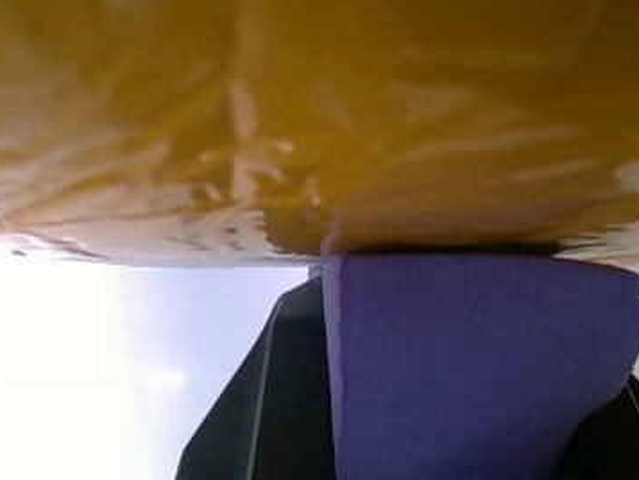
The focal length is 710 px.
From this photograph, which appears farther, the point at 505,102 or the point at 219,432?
the point at 219,432

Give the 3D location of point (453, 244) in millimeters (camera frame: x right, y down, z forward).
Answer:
(12, 0, 64)

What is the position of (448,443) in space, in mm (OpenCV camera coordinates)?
(12, 19, 64)

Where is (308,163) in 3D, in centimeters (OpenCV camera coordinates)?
(-0.1, -0.6, 5.2)

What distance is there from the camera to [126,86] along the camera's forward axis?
0.143ft

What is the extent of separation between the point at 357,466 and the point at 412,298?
0.65 inches

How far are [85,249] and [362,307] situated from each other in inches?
1.48

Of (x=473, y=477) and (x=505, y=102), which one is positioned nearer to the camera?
(x=505, y=102)

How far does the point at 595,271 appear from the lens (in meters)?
0.06

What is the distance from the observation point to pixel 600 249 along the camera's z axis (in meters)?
0.07

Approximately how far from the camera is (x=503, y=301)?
0.06 metres

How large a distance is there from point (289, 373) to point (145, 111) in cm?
3.3

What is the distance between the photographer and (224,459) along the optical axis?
0.06 meters

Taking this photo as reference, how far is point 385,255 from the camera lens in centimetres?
6.2

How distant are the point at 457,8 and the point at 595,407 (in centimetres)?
4.5

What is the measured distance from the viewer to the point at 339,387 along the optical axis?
0.06 m

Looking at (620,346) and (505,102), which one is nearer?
(505,102)

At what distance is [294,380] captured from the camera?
0.07 m

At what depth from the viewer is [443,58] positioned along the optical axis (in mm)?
40

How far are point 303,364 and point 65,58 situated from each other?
39 millimetres

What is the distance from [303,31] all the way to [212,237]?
3.3cm
